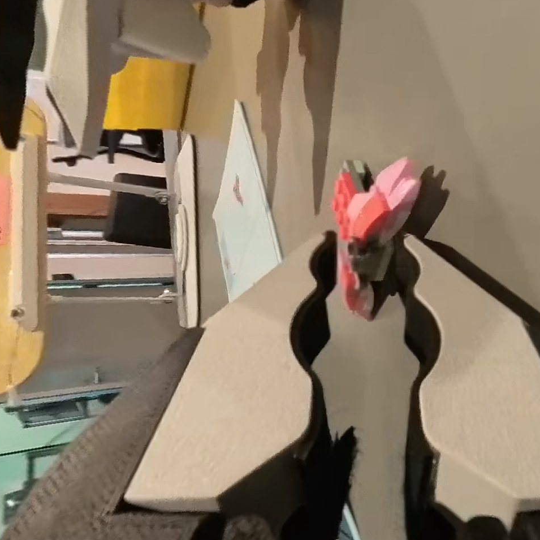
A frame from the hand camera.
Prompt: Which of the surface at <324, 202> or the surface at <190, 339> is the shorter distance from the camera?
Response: The surface at <190, 339>

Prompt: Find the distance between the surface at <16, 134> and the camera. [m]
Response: Around 0.242 m

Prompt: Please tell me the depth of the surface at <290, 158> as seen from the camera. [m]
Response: Around 0.256 m

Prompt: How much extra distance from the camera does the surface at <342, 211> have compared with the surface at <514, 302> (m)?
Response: Around 0.053 m

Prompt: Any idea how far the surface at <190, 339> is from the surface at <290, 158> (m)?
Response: Around 0.178 m

